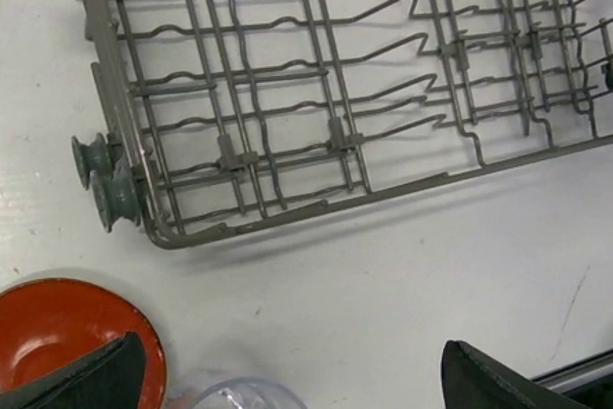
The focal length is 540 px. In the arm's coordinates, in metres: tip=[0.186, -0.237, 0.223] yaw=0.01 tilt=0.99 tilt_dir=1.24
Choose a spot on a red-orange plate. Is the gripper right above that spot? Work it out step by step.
Red-orange plate: pixel (43, 324)
Where the gripper would land: (151, 320)
Error right in the image ~ -0.062 m
Error up in the image ~ -0.001 m
Image right, in the arm's axes = (cos(yaw), sin(yaw)) = (cos(0.01), sin(0.01)) = (1.000, 0.010)
Image up, in the arm's axes = (-sin(yaw), cos(yaw)) = (-0.010, 1.000)
Move = error right * image right + error up * image up = -0.062 * (1.000, 0.010) + (-0.001) * (-0.010, 1.000) = (-0.062, -0.002) m
New position = tip + move = (0.186, -0.237) + (-0.062, -0.002) = (0.124, -0.239) m
Distance to move = sqrt((-0.062)**2 + (-0.002)**2) = 0.062 m
Lined up (within 0.02 m)? 0.062 >= 0.02, so no
